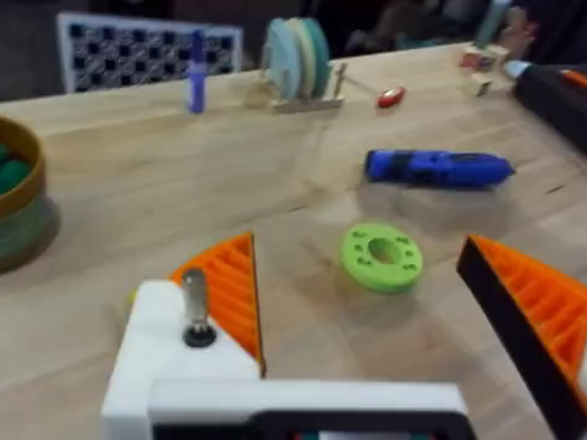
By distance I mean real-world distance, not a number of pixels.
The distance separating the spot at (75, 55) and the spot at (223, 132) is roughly 1.195 m.
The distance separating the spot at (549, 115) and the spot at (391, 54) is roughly 0.310 m.
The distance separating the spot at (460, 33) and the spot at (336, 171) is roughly 2.584 m.
